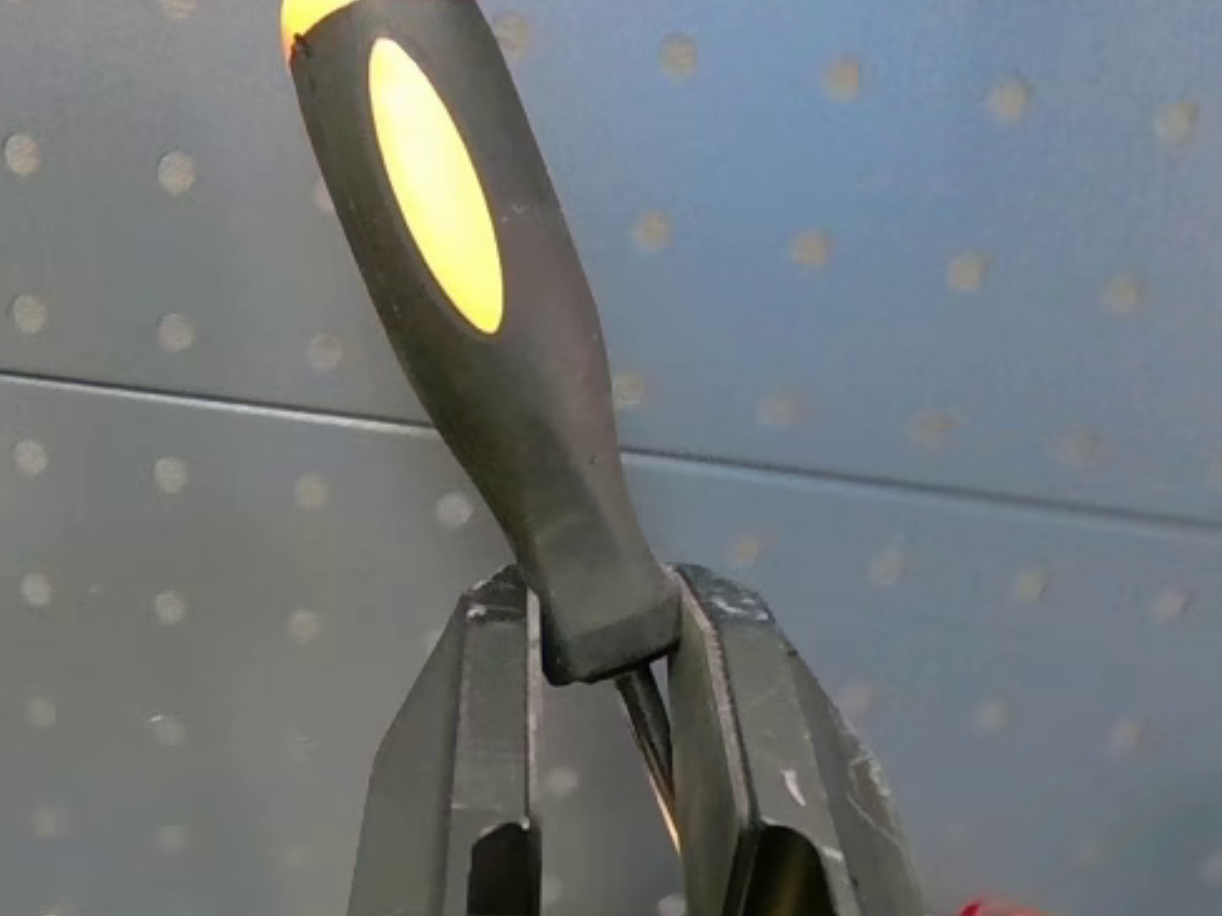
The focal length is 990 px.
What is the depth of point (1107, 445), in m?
0.159
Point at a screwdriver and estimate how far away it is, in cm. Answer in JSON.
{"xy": [432, 169], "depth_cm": 9.7}
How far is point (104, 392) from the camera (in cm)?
16.3
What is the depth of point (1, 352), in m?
0.162
